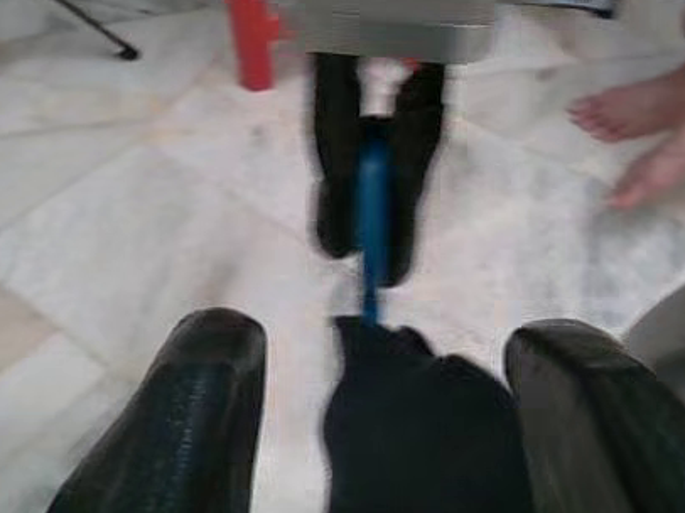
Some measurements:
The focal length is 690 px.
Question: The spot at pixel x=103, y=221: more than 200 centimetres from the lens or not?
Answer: Nope.

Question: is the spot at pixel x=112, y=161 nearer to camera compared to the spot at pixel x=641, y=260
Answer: Nope.

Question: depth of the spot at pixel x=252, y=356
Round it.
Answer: 8 centimetres.

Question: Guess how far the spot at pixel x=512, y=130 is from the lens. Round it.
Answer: 108 centimetres.

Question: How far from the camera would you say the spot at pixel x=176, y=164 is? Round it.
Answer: 110 centimetres.

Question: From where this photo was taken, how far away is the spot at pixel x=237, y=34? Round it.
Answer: 110 centimetres.

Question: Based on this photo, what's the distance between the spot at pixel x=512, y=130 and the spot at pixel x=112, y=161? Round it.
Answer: 64 centimetres.

